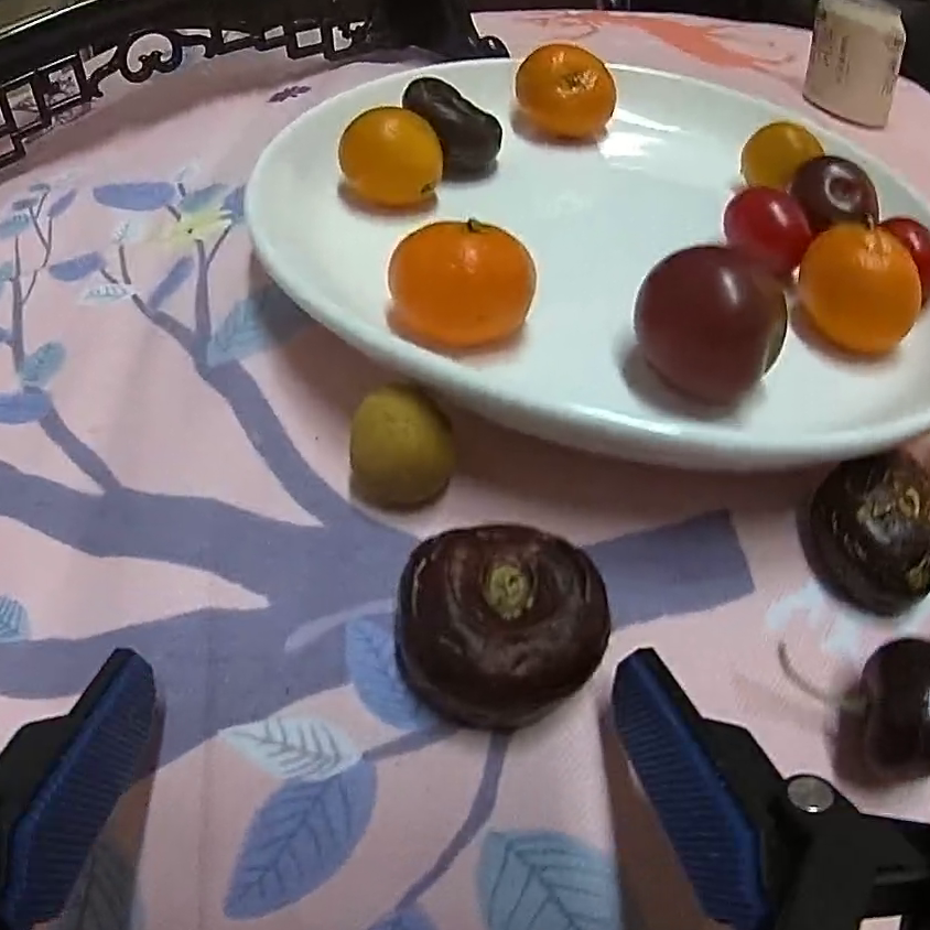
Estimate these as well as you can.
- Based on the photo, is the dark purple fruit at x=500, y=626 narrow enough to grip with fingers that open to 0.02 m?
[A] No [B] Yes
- [A] No
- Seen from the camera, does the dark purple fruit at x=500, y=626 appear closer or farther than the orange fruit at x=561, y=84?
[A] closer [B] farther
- [A] closer
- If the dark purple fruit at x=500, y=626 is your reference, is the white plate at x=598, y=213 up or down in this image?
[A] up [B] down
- [A] up
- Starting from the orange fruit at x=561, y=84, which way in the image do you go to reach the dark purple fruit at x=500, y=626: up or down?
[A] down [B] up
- [A] down
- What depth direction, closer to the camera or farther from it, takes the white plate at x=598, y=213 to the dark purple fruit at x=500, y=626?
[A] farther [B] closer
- [B] closer
